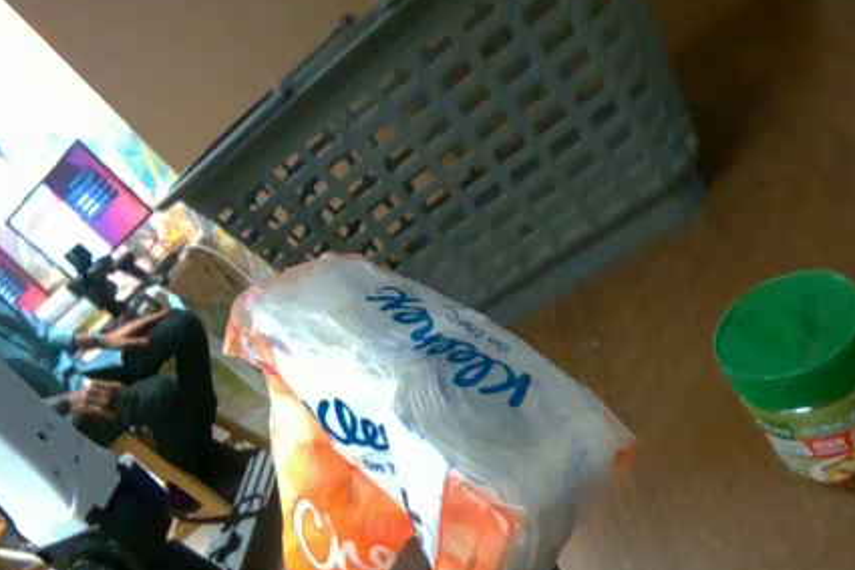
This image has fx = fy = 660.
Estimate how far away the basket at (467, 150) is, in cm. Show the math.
True span: about 35.4 cm
Edges: (271, 263), (657, 34)
Span in the image = sqrt((657 - 271)^2 + (263 - 34)^2) = 449 px
Depth = focal length * true span / span in the image = 660 * 35.4 / 449 = 52.0 cm
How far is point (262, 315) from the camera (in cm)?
10.6
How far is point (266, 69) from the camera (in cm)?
86.7
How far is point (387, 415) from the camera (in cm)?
8.2
